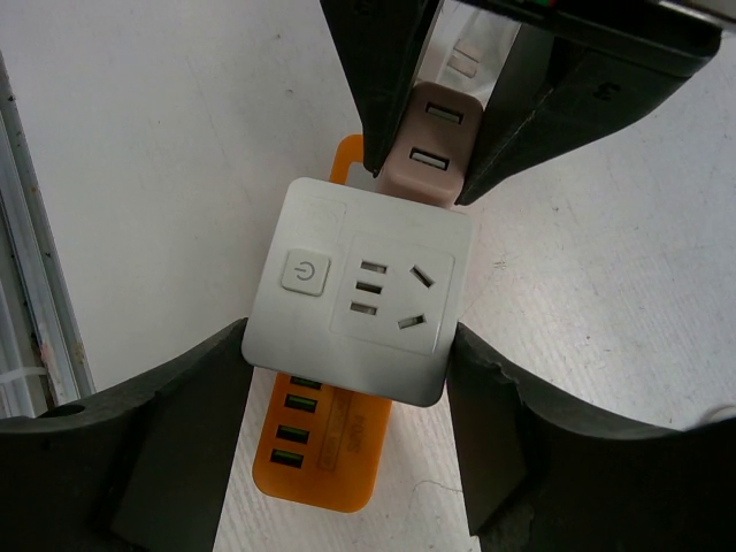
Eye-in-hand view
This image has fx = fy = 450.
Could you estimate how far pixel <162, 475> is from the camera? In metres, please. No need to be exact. 0.08 m
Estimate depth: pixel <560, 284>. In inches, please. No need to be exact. 9 in
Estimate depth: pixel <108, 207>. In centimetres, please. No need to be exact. 22 cm
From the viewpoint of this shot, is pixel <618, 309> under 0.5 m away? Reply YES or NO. YES
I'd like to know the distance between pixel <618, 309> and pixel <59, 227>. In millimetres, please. 284 mm
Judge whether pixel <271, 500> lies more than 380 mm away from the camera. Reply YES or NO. NO
